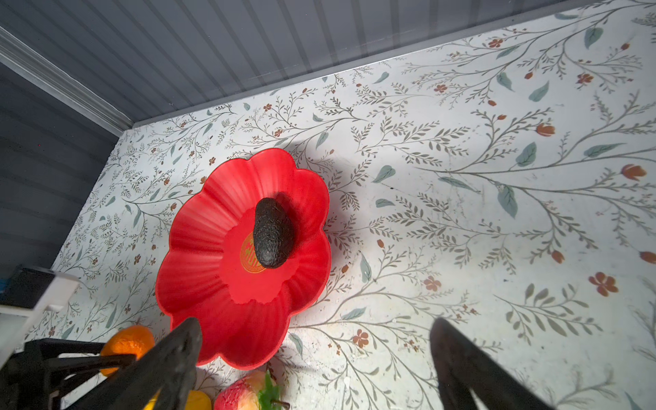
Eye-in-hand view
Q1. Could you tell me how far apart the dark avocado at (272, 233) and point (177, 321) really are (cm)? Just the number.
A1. 15.0

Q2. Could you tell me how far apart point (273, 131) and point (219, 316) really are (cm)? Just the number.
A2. 28.6

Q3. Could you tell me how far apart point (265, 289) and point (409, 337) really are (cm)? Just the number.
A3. 17.3

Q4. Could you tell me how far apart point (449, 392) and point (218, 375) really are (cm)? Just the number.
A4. 28.8

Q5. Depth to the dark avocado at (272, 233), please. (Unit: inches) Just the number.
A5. 10.7

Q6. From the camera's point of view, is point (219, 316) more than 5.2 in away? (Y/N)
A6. Y

